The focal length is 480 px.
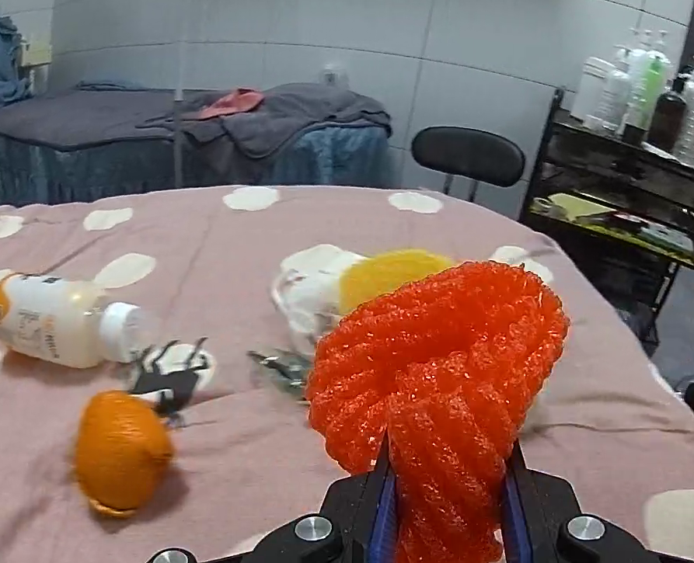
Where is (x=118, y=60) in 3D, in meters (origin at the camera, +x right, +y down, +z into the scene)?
(-1.153, -1.053, 1.944)

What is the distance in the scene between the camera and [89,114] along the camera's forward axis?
1336 mm

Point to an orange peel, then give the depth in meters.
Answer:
(120, 460), 0.196 meters

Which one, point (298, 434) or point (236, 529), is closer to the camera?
point (236, 529)

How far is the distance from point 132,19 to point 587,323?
2293mm

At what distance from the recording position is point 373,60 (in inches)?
55.44

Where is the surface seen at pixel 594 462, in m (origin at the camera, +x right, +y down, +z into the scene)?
(0.135, 0.102, 0.227)

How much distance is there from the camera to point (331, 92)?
1236mm

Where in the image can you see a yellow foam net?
(388, 272)

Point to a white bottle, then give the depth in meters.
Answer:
[53, 322], 0.284 meters

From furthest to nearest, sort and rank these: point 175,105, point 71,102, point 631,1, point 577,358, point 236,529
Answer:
1. point 71,102
2. point 631,1
3. point 175,105
4. point 577,358
5. point 236,529

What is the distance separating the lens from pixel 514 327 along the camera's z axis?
0.111 meters

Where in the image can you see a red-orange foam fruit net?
(438, 357)

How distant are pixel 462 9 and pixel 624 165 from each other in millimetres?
762

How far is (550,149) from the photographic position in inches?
32.92

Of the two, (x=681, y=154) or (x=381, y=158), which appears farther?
(x=381, y=158)

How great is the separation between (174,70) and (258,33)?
47.0cm

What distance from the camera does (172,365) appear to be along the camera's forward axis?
0.307 meters

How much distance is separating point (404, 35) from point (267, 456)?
1395 mm

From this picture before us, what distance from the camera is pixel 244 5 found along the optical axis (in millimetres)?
1541

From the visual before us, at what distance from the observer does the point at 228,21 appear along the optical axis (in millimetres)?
1594

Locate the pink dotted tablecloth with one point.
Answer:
(25,544)
